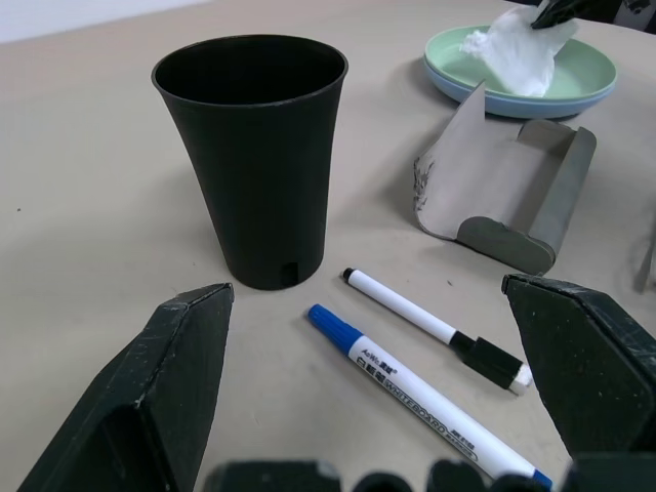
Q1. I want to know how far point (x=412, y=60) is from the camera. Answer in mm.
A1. I'd say 459 millimetres.

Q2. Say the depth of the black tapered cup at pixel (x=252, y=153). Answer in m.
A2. I'd say 0.154 metres.

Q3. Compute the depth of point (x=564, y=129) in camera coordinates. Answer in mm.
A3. About 303 millimetres from the camera.

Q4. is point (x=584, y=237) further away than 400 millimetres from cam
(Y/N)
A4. N.

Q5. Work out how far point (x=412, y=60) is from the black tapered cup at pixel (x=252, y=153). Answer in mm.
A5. ~375 millimetres

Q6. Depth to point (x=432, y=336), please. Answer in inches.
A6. I'd estimate 7.9 inches.

